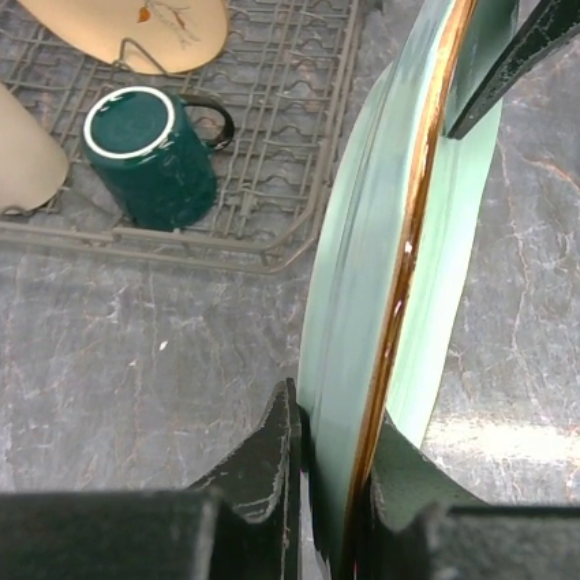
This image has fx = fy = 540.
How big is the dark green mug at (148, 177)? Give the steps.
Physical size ~ 11.0 cm
Edge pixels: (139, 225), (165, 93)
Size in pixels = sqrt((165 - 139)**2 + (225 - 93)**2) = 135 px
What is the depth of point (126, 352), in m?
0.431
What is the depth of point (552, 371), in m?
0.413
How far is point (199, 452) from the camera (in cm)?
39.8
